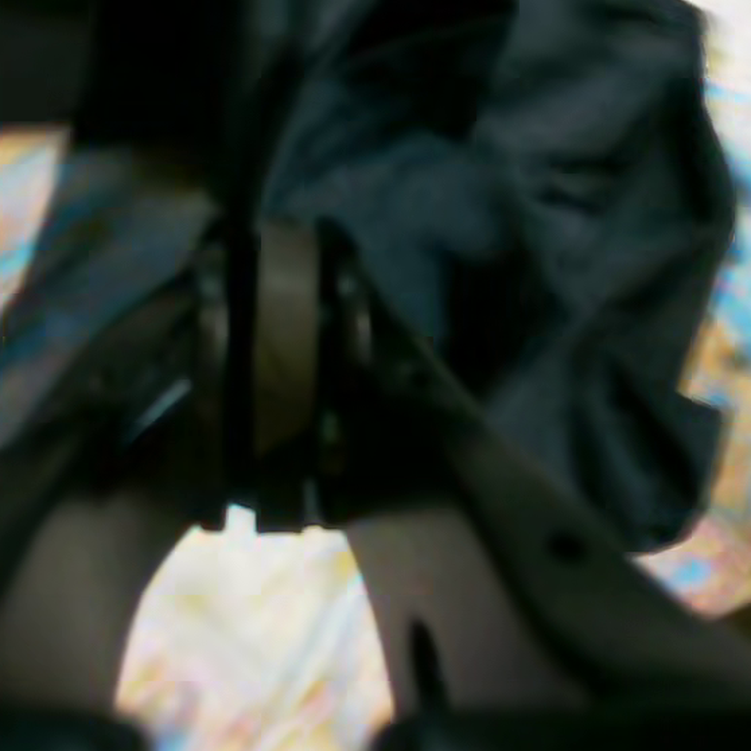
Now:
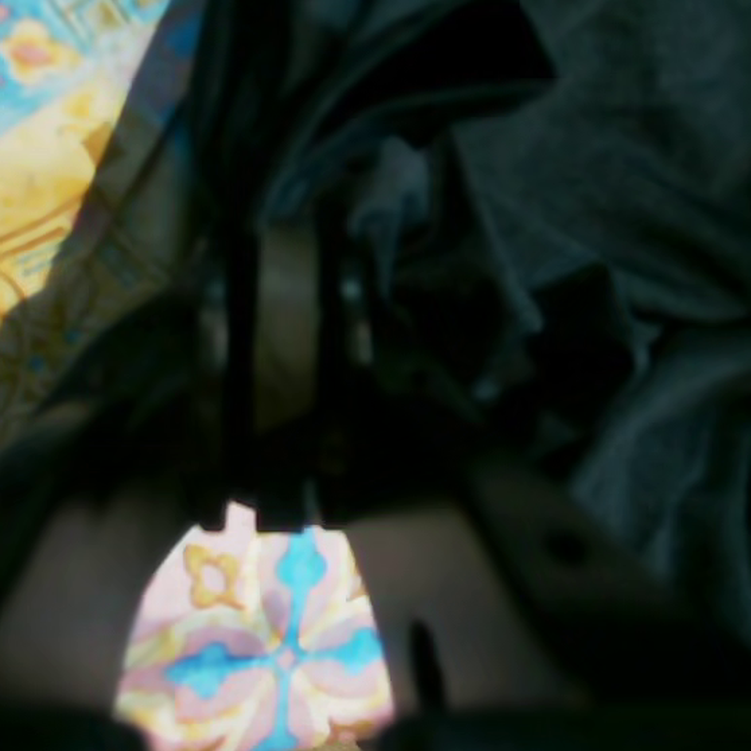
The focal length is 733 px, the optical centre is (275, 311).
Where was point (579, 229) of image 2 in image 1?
hidden
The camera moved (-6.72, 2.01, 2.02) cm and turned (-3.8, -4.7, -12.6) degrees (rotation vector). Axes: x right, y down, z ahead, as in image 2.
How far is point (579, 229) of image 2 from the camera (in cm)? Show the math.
Same point in image 1: hidden, so can't triangulate
Estimated depth ≈ 19.8 cm
